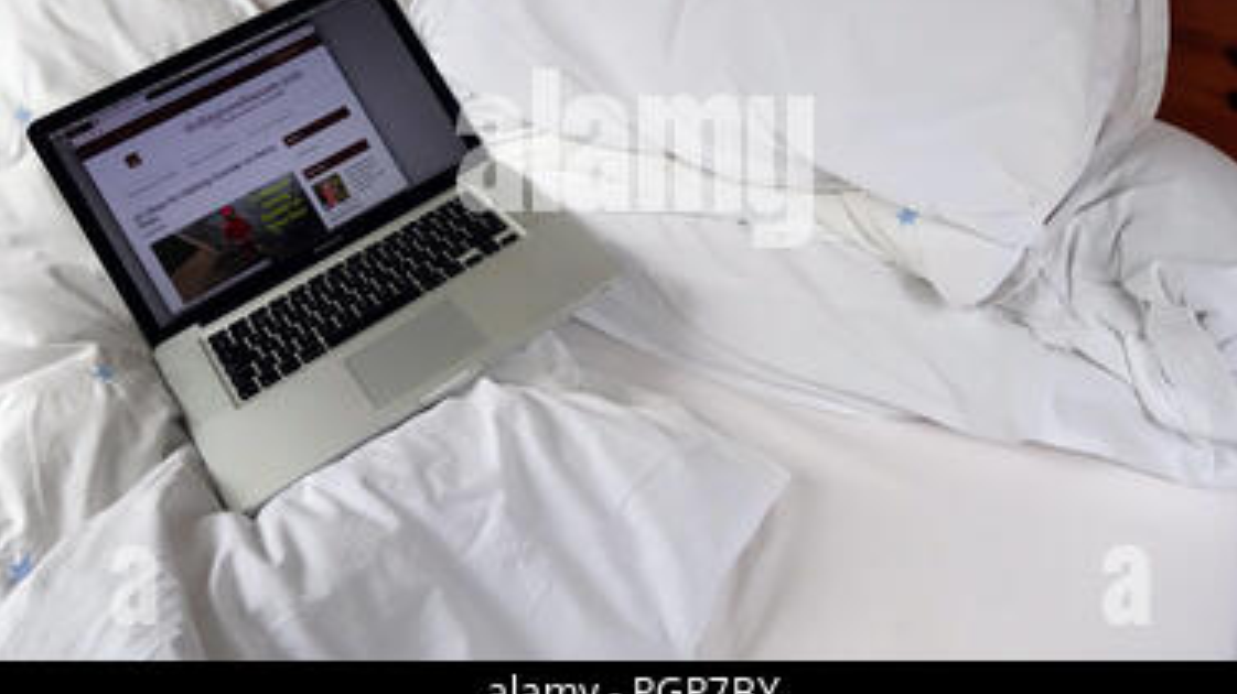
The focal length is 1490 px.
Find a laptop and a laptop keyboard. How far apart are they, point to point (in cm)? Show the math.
Laptop: pixel (309, 232), depth ≈ 135.6 cm
Laptop keyboard: pixel (355, 295), depth ≈ 131.9 cm
Difference across the image ≈ 7.3 cm
Depth difference = 135.6 − 131.9 = 3.7 cm
Distance = √(difference across the image² + depth difference²) = √(7.3² + 3.7²) = 8.2 cm
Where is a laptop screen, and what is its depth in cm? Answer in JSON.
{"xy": [256, 150], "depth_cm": 134.7}
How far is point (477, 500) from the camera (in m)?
1.105
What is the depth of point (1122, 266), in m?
1.240
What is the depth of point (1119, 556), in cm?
114.9
